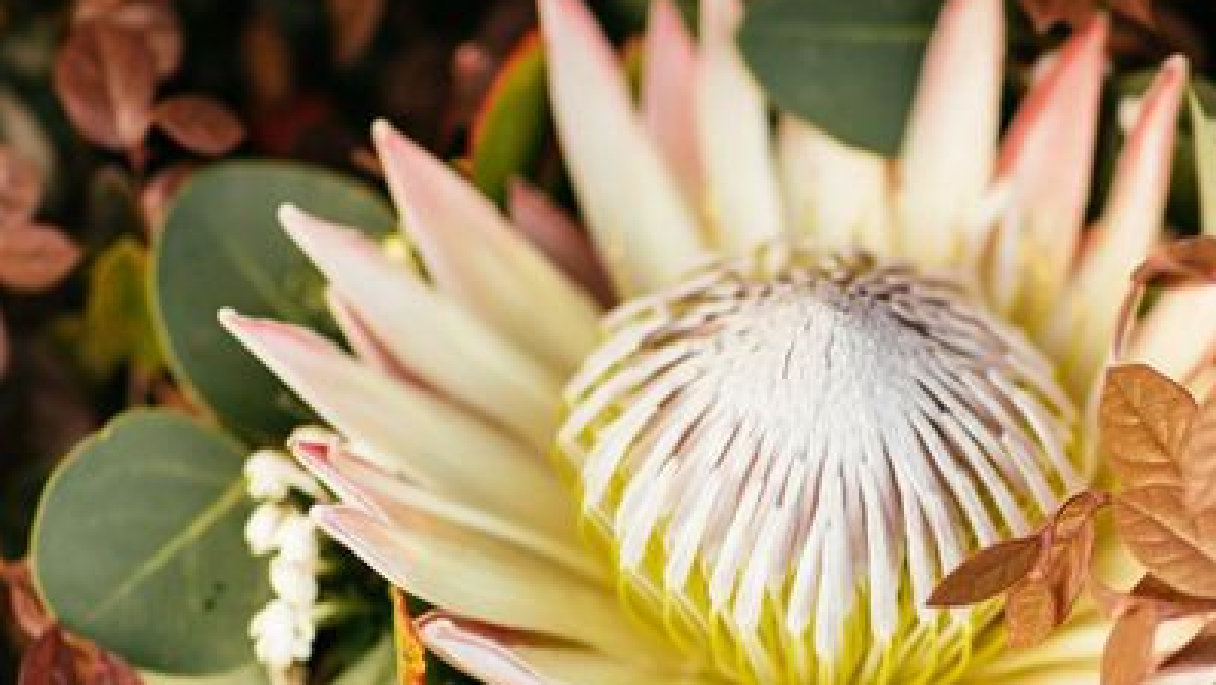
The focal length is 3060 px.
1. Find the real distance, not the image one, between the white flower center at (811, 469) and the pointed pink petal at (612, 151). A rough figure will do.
A string stretched from the white flower center at (811, 469) to the pointed pink petal at (612, 151) would measure 3 inches.
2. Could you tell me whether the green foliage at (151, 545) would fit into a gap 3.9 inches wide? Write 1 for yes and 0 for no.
1
